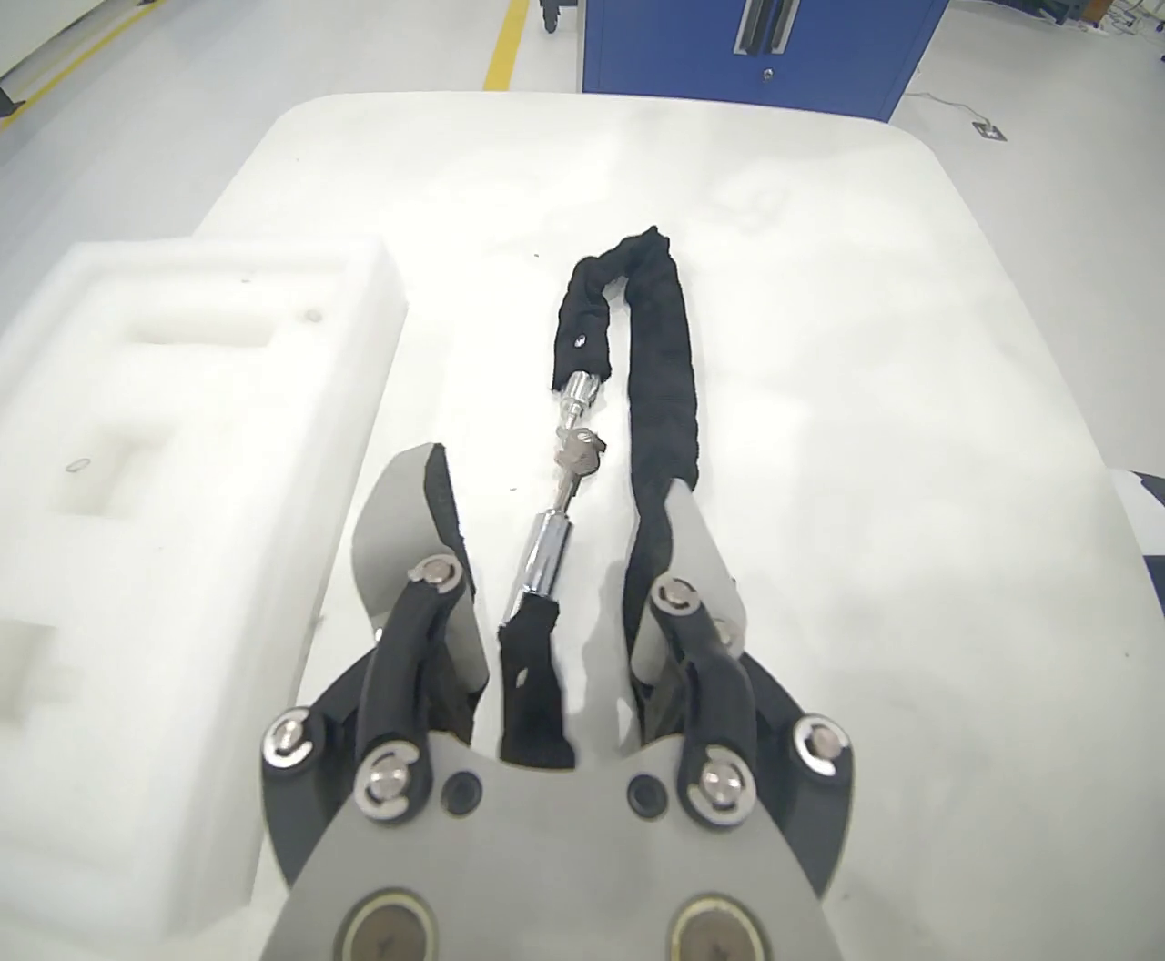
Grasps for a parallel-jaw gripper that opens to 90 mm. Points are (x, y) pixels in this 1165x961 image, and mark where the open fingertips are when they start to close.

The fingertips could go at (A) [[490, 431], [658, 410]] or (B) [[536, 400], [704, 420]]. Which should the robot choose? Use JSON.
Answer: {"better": "B", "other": "finger_hits_object"}

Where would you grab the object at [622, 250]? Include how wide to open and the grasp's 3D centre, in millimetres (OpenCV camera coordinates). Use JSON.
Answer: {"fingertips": [[542, 356], [702, 388]], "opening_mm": 90, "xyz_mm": [35, -64, 239]}

